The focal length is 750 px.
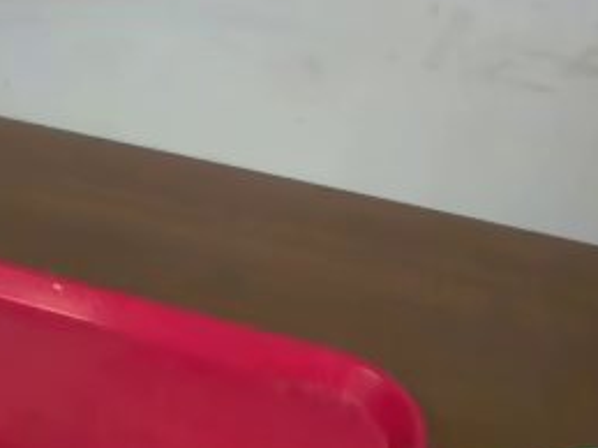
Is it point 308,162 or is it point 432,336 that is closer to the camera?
point 432,336

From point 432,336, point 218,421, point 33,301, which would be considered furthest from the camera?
point 432,336

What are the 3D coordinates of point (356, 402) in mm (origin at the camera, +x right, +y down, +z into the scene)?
(28, 91, 386)

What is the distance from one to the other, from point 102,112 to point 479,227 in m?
0.331

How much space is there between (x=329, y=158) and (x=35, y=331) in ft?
1.048

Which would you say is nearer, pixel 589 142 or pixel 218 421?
pixel 218 421

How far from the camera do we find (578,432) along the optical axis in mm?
412

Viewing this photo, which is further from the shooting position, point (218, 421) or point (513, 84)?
point (513, 84)

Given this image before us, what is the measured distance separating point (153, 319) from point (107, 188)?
0.625 ft

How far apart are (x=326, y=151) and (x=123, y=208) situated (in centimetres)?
18.4

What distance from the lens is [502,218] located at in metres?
0.640

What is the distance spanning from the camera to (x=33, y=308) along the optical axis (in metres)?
0.403

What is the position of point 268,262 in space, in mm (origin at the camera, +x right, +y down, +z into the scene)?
(-22, 26, 509)

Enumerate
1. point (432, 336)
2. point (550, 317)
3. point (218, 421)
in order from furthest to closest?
point (550, 317) → point (432, 336) → point (218, 421)

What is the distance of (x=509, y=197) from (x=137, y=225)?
0.303 metres

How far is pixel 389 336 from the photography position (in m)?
0.457

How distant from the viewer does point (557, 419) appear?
0.419 m

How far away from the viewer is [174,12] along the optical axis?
59.8cm

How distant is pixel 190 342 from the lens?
0.398 meters

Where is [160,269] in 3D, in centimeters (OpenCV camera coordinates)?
(-8.9, 2.9, 47.2)

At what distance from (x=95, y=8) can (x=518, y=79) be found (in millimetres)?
338

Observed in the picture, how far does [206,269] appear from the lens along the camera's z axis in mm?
483

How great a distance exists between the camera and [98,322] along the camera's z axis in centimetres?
40.1
